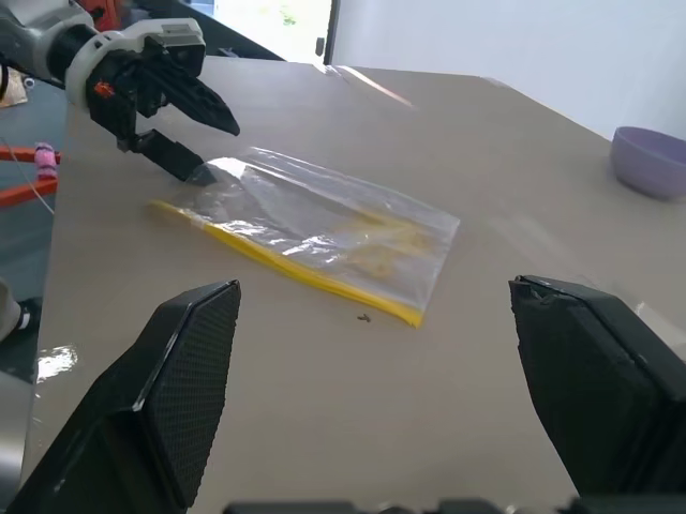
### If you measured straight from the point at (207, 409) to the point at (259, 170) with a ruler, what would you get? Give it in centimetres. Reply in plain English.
In the real scene, the point at (207, 409) and the point at (259, 170) are separated by 33.1 centimetres, point to point.

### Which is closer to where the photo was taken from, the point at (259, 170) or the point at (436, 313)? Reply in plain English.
Comparing the point at (259, 170) and the point at (436, 313), the smaller distance from the camera belongs to the point at (436, 313).

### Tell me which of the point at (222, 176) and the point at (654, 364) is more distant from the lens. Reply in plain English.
Of the point at (222, 176) and the point at (654, 364), the one farther from the camera is the point at (222, 176).

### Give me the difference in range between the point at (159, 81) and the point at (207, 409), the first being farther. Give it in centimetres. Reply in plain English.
Taking the point at (207, 409) as the reference, the point at (159, 81) is farther away by 23.8 centimetres.

